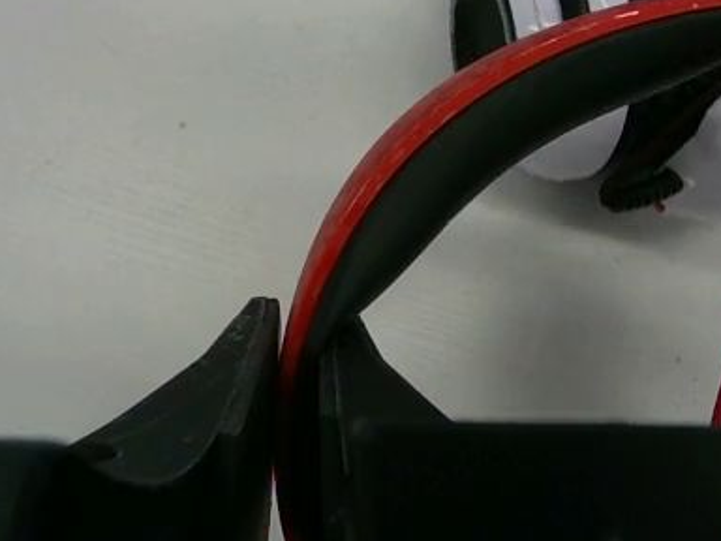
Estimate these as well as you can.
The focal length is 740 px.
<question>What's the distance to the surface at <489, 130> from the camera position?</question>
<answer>Around 11.8 cm.</answer>
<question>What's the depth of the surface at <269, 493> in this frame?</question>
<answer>That's 12.4 cm.</answer>
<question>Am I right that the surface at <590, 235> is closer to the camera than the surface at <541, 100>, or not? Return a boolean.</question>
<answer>False</answer>
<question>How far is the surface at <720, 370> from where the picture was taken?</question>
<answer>Approximately 28.7 cm.</answer>
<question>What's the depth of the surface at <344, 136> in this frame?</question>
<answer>I'd estimate 29.5 cm.</answer>
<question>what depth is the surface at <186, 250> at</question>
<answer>Depth: 28.4 cm.</answer>
